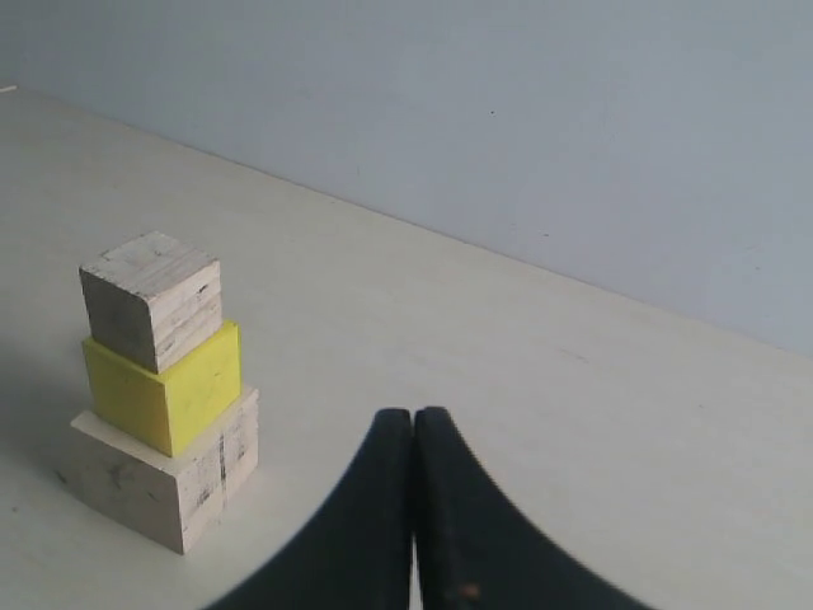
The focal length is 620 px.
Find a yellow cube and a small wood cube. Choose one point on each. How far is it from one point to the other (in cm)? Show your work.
Yellow cube: pixel (165, 407), depth ≈ 34.2 cm
Small wood cube: pixel (150, 291), depth ≈ 31.4 cm
Offset in the image plane ≈ 6.3 cm
Depth offset = 34.2 − 31.4 = 2.8 cm
Straight-line distance = √(offset in the image plane² + depth offset²) = √(6.3² + 2.8²) = 6.9 cm
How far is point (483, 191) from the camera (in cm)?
72.5
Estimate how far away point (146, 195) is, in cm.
74.8
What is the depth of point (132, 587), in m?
0.377
